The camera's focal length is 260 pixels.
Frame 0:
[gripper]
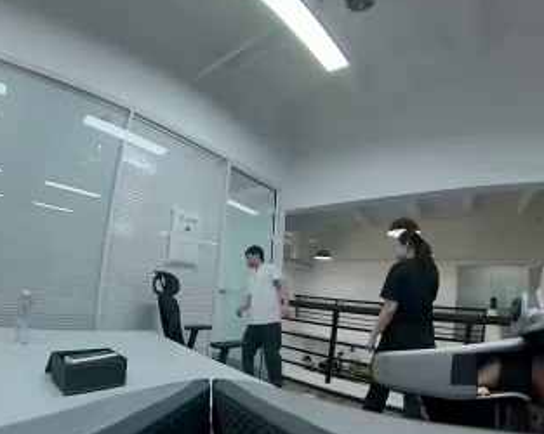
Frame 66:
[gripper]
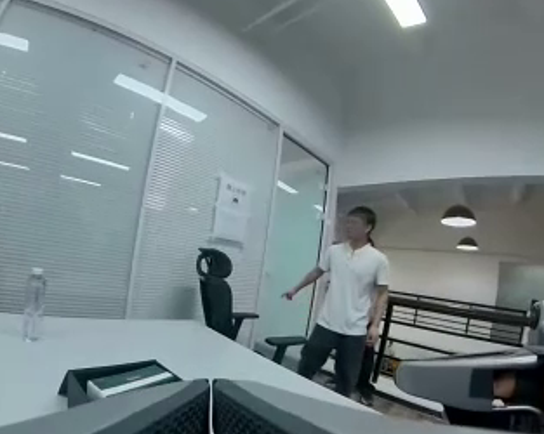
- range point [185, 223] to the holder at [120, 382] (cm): 129
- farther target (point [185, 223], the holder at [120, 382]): point [185, 223]
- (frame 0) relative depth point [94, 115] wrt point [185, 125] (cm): -69
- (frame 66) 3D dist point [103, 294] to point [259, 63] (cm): 225
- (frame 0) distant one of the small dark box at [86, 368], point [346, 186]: point [346, 186]
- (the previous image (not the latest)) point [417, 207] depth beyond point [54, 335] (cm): 320
